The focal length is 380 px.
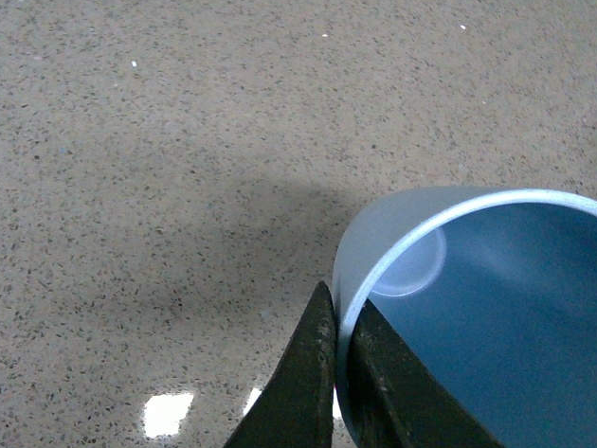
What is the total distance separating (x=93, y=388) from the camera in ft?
0.668

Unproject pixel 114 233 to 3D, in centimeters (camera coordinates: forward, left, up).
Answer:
(22.4, 11.0, -0.6)

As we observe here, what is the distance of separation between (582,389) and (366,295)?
8.0 centimetres

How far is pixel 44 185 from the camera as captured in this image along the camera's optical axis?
8.80 inches

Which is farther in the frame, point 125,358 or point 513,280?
point 125,358

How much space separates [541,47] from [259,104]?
261 mm

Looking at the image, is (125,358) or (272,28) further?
(272,28)

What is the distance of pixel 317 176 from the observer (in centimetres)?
25.9

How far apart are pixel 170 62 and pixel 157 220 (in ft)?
0.366

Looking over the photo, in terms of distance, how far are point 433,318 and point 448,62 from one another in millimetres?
233

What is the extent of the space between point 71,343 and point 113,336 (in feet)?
0.071

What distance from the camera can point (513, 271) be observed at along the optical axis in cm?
13.5

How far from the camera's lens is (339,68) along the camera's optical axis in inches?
11.19

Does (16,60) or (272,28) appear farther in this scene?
(272,28)

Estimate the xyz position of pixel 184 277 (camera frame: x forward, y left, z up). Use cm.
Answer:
(22.6, 6.8, -3.2)

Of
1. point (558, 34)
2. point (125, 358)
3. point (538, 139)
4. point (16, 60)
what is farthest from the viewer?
point (558, 34)

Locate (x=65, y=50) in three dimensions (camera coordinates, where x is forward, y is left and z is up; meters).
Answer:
(0.248, 0.153, 0.114)

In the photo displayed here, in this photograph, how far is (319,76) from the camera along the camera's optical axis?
0.279 m

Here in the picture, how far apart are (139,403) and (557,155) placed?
0.349 meters

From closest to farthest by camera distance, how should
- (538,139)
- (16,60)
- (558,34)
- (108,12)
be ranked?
(16,60), (108,12), (538,139), (558,34)

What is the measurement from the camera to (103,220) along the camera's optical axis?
0.739 ft

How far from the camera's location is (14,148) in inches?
8.90

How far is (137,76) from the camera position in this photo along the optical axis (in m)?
0.252
